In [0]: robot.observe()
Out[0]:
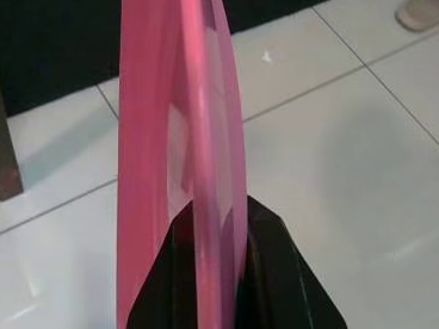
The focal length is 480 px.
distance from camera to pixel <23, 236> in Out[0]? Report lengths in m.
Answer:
It's about 0.705 m away.
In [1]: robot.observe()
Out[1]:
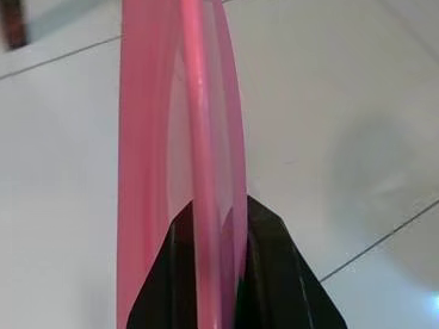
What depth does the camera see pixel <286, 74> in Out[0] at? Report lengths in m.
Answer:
I'd estimate 0.989 m.
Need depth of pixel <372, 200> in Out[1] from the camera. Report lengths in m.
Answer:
The camera is 0.868 m from pixel <372, 200> in Out[1].
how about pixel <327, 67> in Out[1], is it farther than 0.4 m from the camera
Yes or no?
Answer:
yes
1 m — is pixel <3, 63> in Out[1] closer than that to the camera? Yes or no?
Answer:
yes
